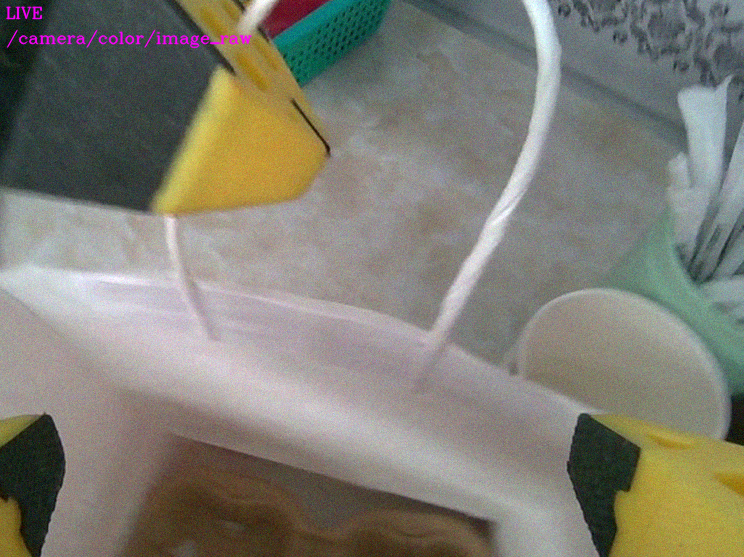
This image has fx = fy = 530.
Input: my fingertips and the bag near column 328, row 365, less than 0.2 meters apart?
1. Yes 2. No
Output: 1
